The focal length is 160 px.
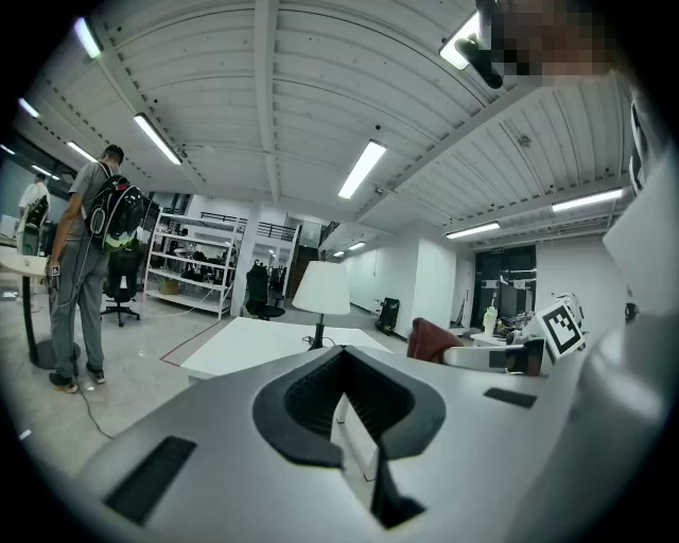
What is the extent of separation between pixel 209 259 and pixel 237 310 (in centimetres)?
118.8

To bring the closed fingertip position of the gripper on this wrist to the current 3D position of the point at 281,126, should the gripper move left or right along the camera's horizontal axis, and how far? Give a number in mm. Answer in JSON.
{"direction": "left", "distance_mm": 748}

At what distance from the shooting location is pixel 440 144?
4.655 ft

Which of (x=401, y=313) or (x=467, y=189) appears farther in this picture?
(x=401, y=313)

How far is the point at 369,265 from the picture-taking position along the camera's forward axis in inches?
203.52

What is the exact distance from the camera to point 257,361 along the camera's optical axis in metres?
0.494

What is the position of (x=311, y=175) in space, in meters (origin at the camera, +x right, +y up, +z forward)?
(-0.496, 1.691, 2.612)

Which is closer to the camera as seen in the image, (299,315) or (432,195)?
(432,195)

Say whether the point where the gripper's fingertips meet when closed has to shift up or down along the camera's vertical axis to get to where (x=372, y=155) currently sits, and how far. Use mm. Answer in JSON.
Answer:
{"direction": "up", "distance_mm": 1281}

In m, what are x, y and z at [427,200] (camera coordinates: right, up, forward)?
(1.674, 1.308, 2.690)

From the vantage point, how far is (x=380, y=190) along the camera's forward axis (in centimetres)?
226.4

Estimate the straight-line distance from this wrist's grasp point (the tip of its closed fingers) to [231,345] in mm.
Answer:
664

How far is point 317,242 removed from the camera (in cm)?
656.6

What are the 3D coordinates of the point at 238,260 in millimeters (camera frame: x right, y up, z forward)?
(-2124, 192, 3047)

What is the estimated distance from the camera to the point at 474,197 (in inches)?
84.77

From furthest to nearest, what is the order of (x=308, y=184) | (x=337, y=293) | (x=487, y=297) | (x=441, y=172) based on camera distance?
(x=487, y=297)
(x=308, y=184)
(x=441, y=172)
(x=337, y=293)

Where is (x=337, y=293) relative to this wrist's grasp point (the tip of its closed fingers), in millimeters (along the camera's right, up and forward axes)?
(-12, -26, 420)

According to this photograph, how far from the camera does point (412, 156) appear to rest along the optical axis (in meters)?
1.786

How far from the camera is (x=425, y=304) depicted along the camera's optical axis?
3.272 meters

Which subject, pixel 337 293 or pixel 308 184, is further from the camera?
pixel 308 184

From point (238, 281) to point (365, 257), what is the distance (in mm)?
3967

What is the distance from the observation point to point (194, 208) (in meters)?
5.152

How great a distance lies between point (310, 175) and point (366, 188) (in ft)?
3.448

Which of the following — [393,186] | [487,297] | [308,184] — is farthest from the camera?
[487,297]

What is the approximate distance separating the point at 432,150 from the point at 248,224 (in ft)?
11.709

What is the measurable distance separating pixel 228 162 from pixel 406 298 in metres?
4.556

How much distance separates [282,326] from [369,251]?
4.711 meters
